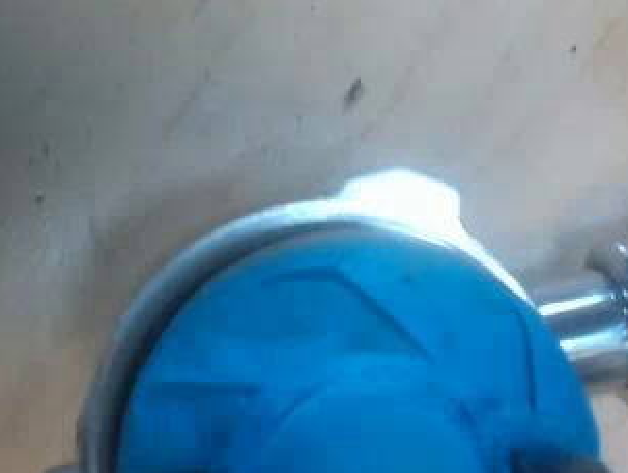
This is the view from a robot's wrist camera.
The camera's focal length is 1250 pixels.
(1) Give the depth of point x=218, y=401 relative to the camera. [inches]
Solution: roughly 4.7 in
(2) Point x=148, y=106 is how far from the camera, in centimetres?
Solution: roughly 18.2 cm
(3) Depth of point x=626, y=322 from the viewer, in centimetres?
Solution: roughly 17.6 cm
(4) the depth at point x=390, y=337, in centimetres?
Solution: roughly 12.0 cm
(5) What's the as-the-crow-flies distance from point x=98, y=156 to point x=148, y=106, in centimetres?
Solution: roughly 1.0 cm
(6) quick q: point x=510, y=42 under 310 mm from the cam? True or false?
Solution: true
